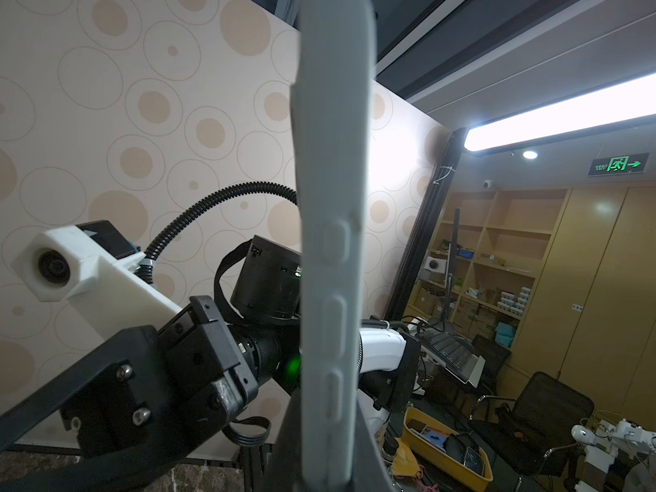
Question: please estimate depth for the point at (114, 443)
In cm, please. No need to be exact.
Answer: 13 centimeters.

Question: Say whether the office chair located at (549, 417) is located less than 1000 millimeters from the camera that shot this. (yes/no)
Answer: No.

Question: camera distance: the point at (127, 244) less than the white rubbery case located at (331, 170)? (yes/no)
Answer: No.

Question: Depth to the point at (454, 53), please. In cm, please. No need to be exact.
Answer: 249 centimeters.

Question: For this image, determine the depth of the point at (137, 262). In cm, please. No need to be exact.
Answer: 18 centimeters.

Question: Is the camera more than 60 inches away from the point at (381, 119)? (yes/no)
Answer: No.

